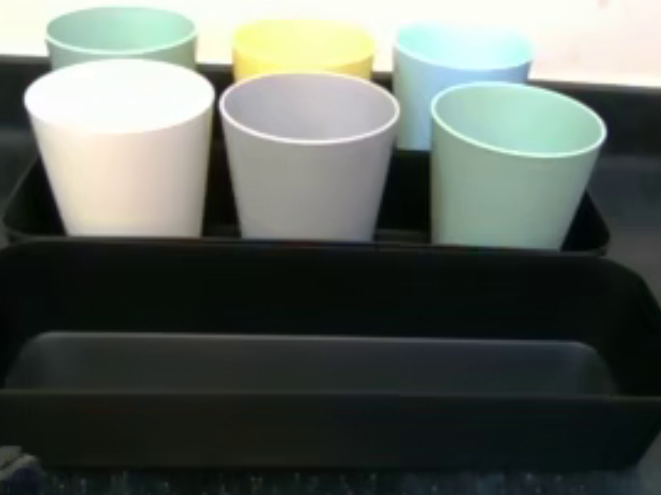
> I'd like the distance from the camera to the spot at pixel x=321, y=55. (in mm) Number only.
416
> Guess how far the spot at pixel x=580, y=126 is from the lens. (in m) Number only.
0.347
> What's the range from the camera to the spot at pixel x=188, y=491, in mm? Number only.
274
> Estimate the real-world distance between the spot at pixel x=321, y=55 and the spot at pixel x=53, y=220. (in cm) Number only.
15.6
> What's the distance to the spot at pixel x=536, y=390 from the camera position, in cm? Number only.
31.9
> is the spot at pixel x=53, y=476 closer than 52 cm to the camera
yes
